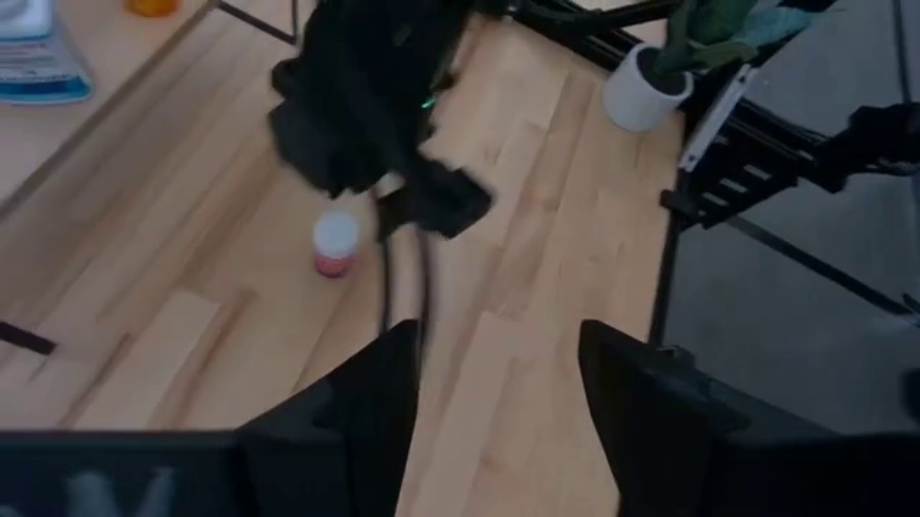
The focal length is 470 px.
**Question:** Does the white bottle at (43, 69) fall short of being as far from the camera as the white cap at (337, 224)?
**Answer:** Yes.

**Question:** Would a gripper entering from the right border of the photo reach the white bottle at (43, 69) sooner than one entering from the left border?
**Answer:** No.

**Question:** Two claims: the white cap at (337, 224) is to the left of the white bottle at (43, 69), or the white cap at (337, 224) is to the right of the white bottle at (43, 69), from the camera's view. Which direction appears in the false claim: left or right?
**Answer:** Left.

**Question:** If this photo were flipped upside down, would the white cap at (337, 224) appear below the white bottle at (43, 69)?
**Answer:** No.

